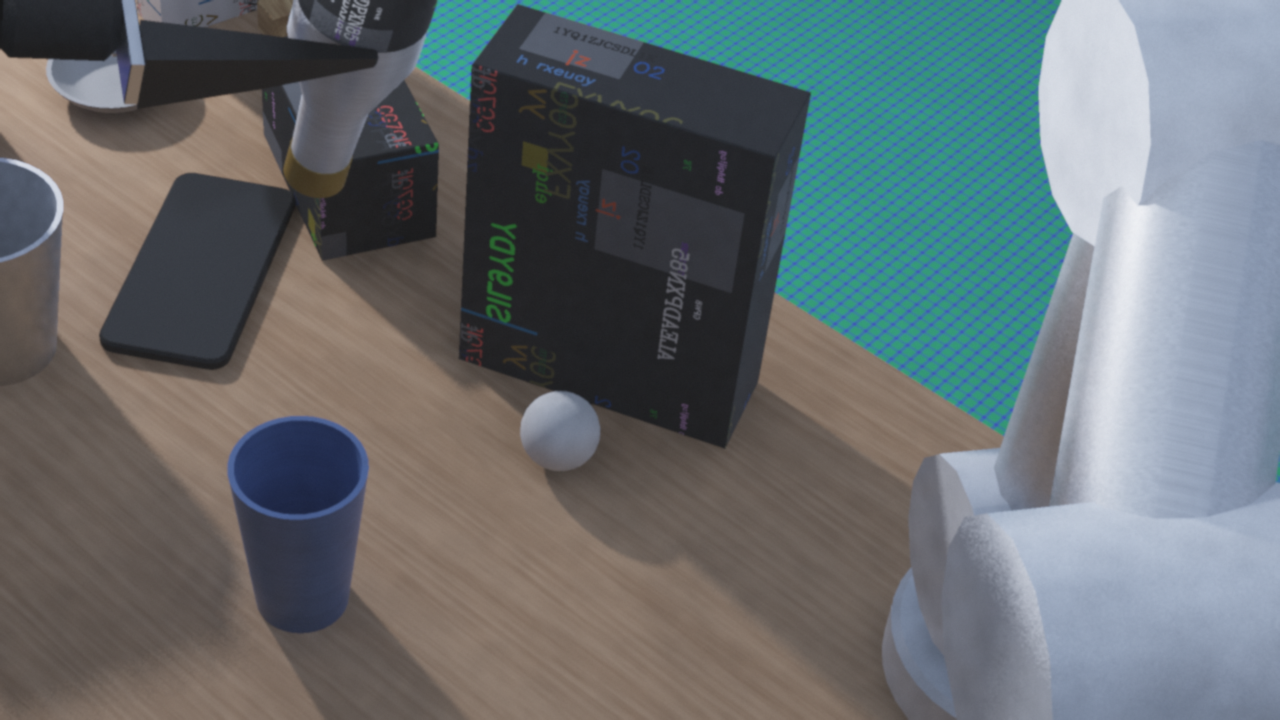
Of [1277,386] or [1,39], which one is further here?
[1,39]

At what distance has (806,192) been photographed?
7.537 ft

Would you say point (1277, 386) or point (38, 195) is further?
point (38, 195)

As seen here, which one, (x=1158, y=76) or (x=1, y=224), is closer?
(x=1158, y=76)

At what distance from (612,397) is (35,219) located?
32.7 centimetres

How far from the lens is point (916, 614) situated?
3.508ft

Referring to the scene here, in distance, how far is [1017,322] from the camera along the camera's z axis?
7.157ft

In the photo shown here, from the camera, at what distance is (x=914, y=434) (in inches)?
47.50

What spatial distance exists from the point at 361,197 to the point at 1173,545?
646mm

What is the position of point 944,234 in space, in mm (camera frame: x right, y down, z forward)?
(321, -132, 2269)

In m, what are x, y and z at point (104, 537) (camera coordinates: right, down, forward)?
(-0.274, 0.091, 1.102)

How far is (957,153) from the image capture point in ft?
7.77

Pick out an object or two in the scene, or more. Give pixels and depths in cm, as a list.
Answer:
- ball [560, 431]: 113.3 cm
- cup [302, 546]: 101.2 cm

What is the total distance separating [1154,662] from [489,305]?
559 millimetres

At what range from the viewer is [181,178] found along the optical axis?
50.86 inches

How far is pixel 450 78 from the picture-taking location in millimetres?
2381

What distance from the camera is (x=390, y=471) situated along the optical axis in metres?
1.15

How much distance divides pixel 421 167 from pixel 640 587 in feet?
0.96
